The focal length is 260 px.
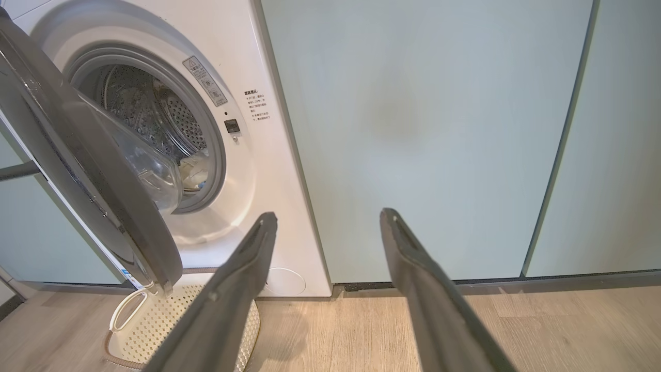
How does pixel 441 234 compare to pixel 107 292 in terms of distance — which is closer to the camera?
pixel 441 234

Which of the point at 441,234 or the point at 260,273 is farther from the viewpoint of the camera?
the point at 441,234

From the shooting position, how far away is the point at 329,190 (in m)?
0.465

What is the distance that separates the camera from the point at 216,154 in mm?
469

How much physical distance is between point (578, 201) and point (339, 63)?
1.541 feet

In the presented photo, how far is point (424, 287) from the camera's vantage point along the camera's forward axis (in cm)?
7.5

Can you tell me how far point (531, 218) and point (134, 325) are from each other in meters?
0.870

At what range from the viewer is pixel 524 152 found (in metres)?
0.389

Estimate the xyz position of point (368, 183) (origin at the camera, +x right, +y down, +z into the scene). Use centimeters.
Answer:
(7.1, -0.5, 44.9)

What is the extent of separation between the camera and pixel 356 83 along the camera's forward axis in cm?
36.4

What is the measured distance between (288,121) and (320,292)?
17.01 inches

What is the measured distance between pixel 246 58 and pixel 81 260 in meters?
0.791

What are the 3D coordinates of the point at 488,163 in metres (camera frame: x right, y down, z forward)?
(0.261, -0.038, 0.407)

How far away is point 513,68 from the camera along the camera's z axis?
0.329 metres

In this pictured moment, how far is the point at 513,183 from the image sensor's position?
42.0 centimetres

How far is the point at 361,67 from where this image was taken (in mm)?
351

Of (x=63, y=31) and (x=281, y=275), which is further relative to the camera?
(x=281, y=275)

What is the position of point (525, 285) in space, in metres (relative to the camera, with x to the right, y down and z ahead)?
(0.454, 0.230, 0.566)

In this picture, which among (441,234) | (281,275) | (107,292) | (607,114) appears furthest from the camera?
(107,292)

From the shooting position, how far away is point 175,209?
53.5 cm

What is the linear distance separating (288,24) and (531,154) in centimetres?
41.5

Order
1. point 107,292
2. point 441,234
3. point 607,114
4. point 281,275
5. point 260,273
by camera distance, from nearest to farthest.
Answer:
point 260,273 → point 607,114 → point 441,234 → point 281,275 → point 107,292

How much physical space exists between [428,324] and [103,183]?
12.59 inches
